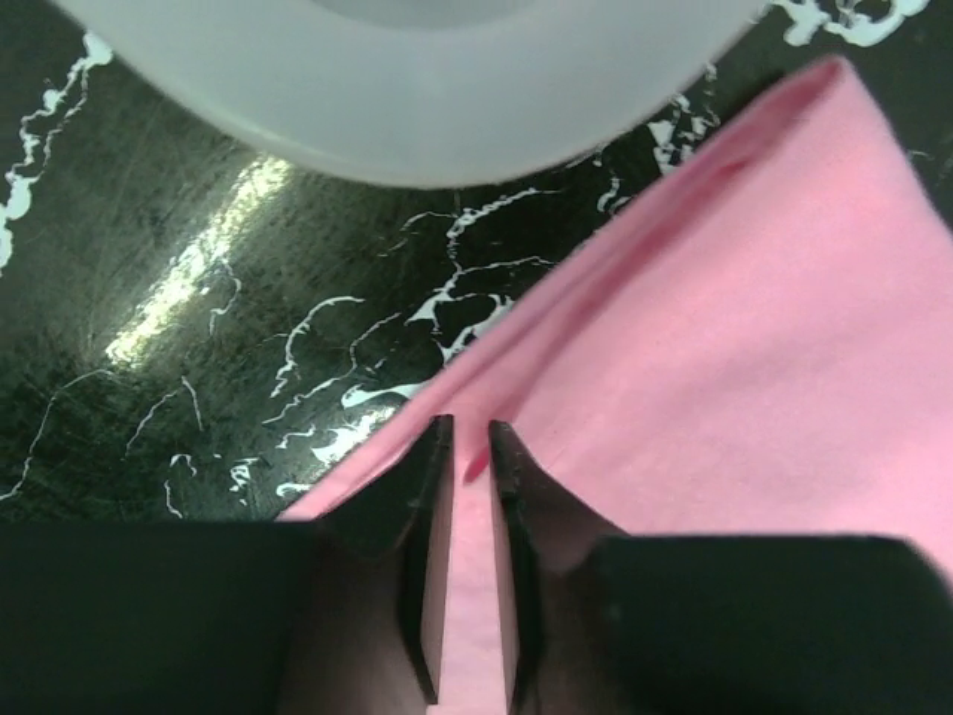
In the left-right direction, the pink cloth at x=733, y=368 is displaced from the claw by 8.1 cm right.
Along the tool axis, the pink cloth sits beyond the tool tip by 3.5 cm.
